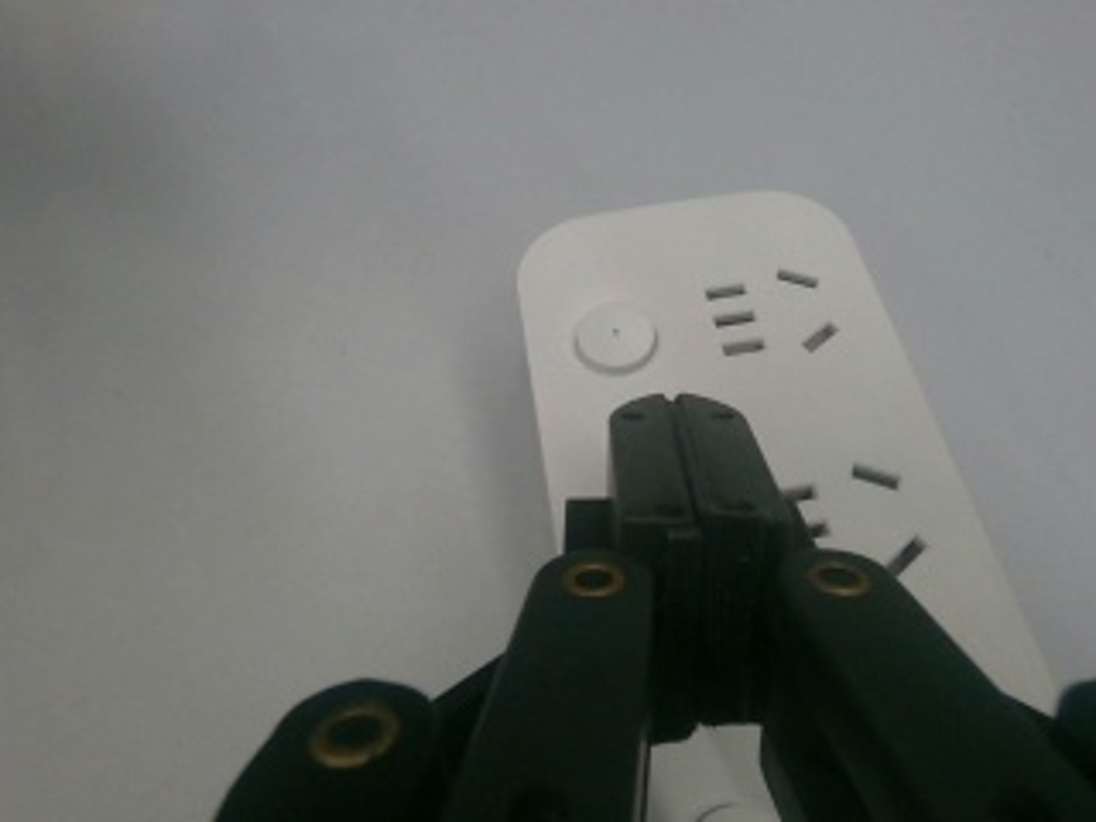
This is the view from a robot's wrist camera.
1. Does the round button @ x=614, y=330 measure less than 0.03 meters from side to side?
Yes
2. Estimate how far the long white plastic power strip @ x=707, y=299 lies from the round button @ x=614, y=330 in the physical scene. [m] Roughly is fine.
Just about 0.02 meters.
